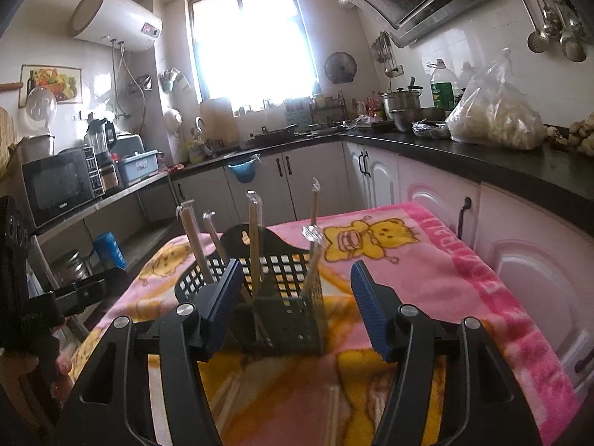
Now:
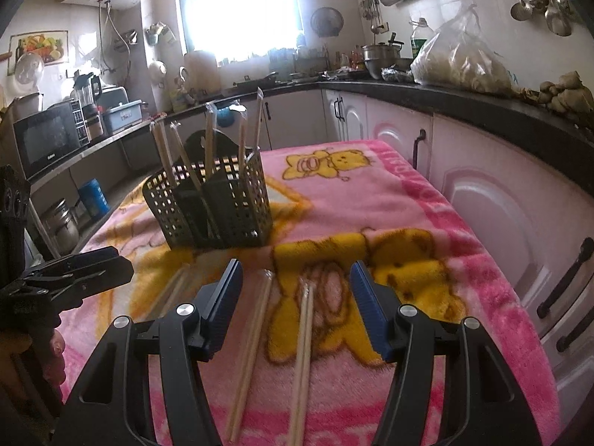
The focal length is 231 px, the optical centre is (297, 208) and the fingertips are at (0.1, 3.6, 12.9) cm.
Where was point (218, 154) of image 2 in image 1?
[264, 253]
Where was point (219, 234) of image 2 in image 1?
[272, 342]
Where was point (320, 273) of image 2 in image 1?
[388, 381]
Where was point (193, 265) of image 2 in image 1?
[244, 376]
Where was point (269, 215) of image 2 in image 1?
[323, 314]
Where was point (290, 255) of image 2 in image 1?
[356, 366]
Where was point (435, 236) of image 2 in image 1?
[493, 323]
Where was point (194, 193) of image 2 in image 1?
[243, 305]
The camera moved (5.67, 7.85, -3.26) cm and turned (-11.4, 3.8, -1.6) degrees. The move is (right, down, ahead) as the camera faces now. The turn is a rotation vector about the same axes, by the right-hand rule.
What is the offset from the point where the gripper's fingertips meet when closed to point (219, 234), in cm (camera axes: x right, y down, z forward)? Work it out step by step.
Match in image 1: (272, 342)
Lens distortion: too large to triangulate
Estimated depth: about 31.1 cm
Right of the camera: about -11.0 cm
Down from the camera: about 3.6 cm
From the fingertips = (right, down, depth) - fingertips = (-11.0, 3.6, 31.1) - (0.1, 3.6, 12.9) = (-11.1, 0.0, 18.2) cm
Between the fingers? no
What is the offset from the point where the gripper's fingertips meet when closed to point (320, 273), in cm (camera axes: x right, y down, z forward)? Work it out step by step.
Match in image 1: (388, 381)
Lens distortion: too large to triangulate
Estimated depth: about 25.8 cm
Right of the camera: about 2.6 cm
Down from the camera: about 7.5 cm
From the fingertips = (right, down, depth) - fingertips = (2.6, 7.5, 25.8) - (0.1, 3.6, 12.9) = (2.5, 3.9, 12.9) cm
Between the fingers? no
